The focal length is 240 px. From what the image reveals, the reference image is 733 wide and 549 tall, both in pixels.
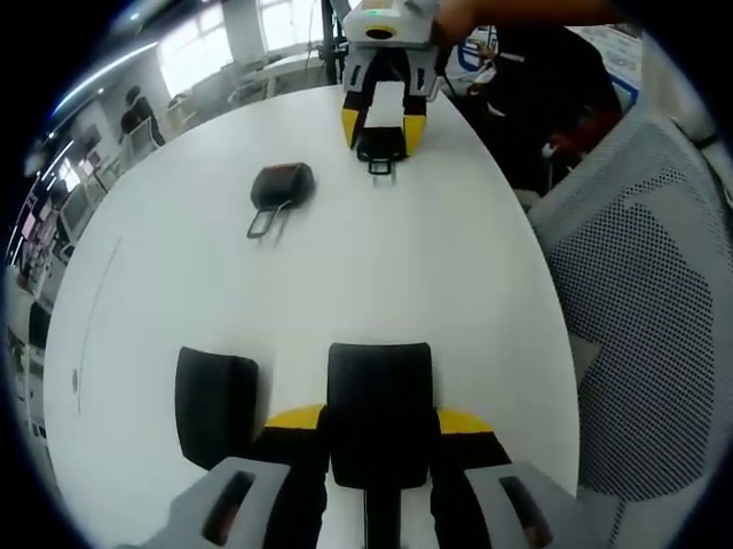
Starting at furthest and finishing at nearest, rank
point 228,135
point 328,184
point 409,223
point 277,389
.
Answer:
point 228,135
point 328,184
point 409,223
point 277,389

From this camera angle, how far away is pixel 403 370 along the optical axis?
4.08 inches

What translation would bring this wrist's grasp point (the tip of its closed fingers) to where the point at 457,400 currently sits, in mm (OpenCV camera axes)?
(43, 4, 10)

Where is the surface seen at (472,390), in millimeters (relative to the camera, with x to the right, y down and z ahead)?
(57, 58, 128)

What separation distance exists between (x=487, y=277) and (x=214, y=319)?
0.203m

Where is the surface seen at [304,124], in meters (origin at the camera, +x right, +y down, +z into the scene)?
(-0.110, -0.258, 0.294)

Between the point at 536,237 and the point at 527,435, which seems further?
the point at 536,237

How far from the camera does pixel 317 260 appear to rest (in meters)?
0.173

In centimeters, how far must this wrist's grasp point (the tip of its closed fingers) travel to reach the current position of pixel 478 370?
6.2

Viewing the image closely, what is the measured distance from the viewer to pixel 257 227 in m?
0.191

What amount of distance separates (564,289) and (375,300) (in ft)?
0.545

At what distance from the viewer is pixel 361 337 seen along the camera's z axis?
0.146 metres

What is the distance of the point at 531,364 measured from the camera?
0.132 m

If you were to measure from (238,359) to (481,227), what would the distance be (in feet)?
0.657

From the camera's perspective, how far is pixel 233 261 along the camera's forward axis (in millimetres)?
176

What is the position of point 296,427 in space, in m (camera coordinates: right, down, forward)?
(-0.032, 0.054, 0.083)

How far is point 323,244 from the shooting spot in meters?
0.179

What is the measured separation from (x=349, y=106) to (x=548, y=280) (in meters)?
0.257

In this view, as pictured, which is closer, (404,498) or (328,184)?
(404,498)

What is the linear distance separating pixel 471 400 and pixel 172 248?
0.998ft

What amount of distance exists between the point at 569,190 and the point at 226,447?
11.85 inches

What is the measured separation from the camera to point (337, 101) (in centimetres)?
34.1

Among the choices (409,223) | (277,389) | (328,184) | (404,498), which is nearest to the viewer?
(404,498)

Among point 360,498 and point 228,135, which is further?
point 228,135

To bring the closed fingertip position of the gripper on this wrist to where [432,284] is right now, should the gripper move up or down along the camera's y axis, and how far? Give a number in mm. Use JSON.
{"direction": "up", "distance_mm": 64}

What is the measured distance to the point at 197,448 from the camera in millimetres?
87

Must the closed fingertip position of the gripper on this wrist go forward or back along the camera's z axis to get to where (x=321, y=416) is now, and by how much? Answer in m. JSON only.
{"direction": "back", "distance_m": 0.023}
